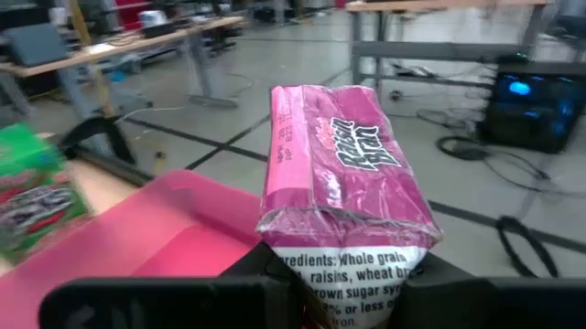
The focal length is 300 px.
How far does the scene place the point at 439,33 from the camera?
3.075 meters

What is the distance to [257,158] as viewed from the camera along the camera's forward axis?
202.4 centimetres

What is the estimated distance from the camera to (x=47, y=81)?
348.5 cm

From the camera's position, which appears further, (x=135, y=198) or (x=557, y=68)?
(x=557, y=68)

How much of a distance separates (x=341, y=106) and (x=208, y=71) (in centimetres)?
305.8

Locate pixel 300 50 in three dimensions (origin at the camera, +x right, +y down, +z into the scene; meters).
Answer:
(0.098, -1.757, 4.468)

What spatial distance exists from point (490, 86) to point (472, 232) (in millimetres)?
1047

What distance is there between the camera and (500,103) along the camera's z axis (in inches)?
71.60

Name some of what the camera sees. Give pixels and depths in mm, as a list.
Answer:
- pink carton (343, 197): 65 mm

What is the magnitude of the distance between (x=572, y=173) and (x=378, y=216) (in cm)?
215.1

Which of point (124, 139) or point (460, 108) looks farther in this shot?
point (460, 108)

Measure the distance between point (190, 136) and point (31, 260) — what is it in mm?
2311

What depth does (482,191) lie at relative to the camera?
156.1 centimetres

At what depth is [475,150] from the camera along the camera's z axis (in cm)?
186.2

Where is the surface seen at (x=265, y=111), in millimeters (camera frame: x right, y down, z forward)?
(-267, -501, 2708)

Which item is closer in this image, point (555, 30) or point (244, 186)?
point (244, 186)

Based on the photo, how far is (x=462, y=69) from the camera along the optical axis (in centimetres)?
236.4

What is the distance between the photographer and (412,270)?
6.1 cm
